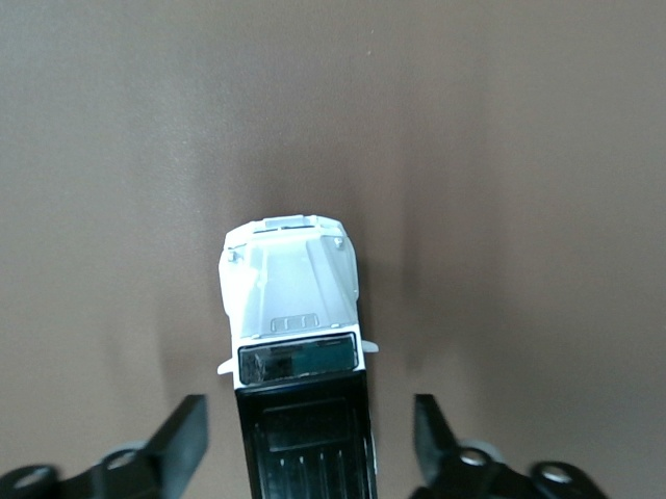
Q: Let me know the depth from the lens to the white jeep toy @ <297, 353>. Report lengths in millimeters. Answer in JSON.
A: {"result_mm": 135}
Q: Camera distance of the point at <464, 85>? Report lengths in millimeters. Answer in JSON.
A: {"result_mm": 173}
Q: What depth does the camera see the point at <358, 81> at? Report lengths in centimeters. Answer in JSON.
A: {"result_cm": 16.8}
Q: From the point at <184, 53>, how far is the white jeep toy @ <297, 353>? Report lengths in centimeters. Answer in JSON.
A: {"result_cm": 12.5}
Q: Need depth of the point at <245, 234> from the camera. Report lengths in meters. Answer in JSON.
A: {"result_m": 0.154}
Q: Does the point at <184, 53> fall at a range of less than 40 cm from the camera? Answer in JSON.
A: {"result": true}
